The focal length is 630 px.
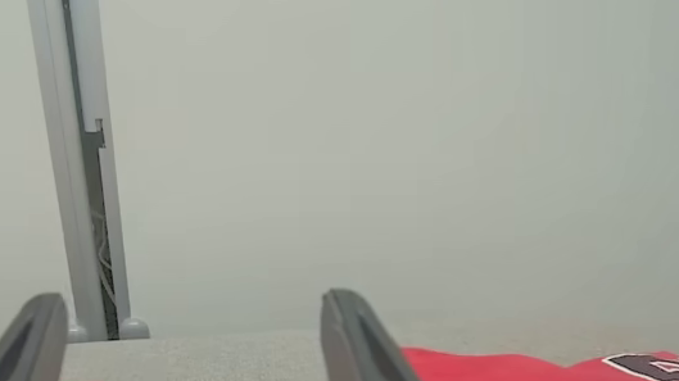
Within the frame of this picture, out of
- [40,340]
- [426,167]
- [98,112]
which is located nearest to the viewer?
[40,340]

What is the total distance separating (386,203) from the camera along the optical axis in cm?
80.3

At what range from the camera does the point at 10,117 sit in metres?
0.67

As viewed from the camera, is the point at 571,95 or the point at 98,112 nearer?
the point at 98,112

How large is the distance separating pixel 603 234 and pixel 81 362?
67.0cm

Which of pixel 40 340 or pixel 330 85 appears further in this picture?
pixel 330 85

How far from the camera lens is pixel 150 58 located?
70.1 cm

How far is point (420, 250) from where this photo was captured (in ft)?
2.71

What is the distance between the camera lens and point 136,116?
713mm

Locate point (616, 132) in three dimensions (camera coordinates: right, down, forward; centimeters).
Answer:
(31.0, -6.3, 83.4)

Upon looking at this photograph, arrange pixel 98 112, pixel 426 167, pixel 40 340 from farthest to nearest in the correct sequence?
pixel 426 167, pixel 98 112, pixel 40 340

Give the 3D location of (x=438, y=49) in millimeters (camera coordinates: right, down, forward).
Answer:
(103, -154, 766)

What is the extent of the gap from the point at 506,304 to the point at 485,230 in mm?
109

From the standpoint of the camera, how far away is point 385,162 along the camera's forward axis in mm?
789

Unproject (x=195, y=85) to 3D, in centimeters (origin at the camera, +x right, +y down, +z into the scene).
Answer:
(-16.3, -12.1, 71.9)

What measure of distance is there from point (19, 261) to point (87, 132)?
0.18 metres

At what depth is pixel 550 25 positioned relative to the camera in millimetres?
785

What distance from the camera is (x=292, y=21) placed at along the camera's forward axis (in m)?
0.72

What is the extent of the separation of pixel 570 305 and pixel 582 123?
233mm

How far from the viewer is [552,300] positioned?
877 mm

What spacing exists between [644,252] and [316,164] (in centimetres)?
42.8

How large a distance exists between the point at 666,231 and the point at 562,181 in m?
0.15
